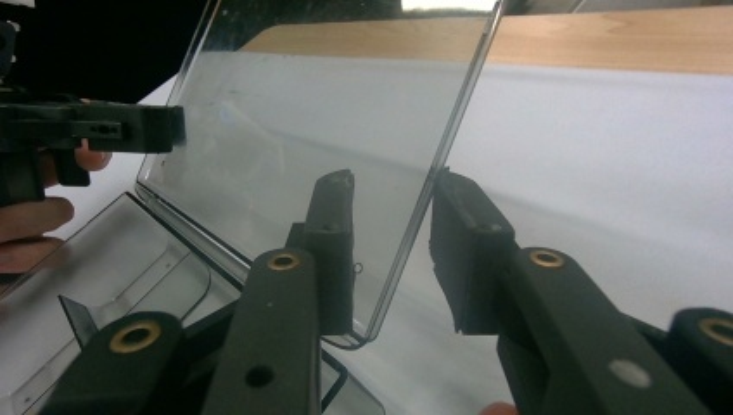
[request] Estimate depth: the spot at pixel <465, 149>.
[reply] Around 0.197 m.
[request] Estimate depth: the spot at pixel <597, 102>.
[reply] Around 0.185 m.
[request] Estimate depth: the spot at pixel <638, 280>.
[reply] Around 0.125 m.
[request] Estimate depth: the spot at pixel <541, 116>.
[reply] Around 0.193 m.
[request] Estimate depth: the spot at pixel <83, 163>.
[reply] Around 0.232 m.
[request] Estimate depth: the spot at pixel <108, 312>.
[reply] Around 0.209 m.
